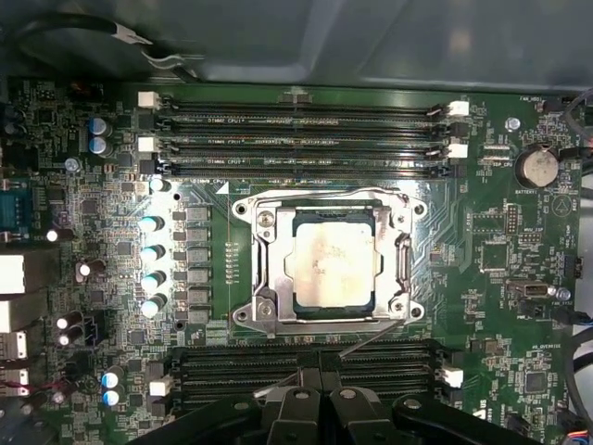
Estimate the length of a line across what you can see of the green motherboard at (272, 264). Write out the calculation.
Real size ~ 28.3 cm
Edges: (60, 262), (579, 267)
Apparent size = sqrt((579 - 60)**2 + (267 - 262)**2) = 519 px
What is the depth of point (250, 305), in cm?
19.5
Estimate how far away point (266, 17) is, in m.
0.131
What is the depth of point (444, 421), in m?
0.097
